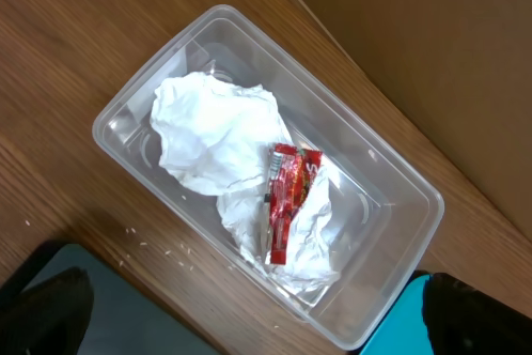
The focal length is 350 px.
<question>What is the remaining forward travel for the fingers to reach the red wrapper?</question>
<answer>25.8 cm</answer>
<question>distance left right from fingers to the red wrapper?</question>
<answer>right: 2.7 cm</answer>
